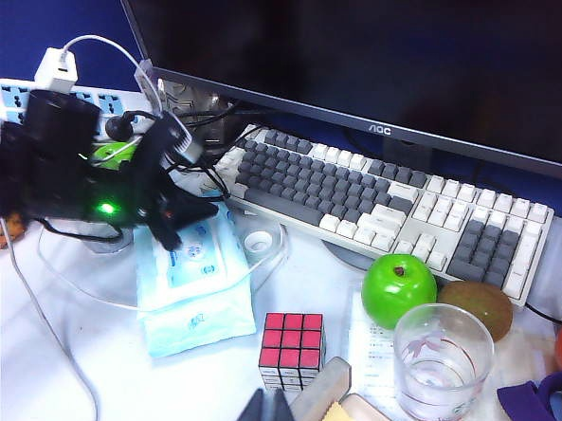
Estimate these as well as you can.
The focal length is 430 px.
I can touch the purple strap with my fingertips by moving 18.2 centimeters to the right, 22.5 centimeters down and 16.7 centimeters forward.
